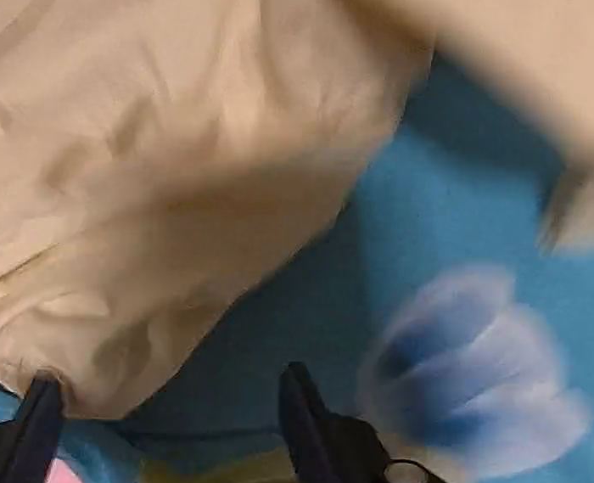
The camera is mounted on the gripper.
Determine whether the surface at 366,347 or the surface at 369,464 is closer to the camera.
The surface at 369,464.

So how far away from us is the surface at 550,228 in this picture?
About 275 mm.

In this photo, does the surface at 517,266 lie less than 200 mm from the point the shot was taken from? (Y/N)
N.

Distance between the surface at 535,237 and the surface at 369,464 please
About 231 mm.

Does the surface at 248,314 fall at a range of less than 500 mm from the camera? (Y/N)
Y.

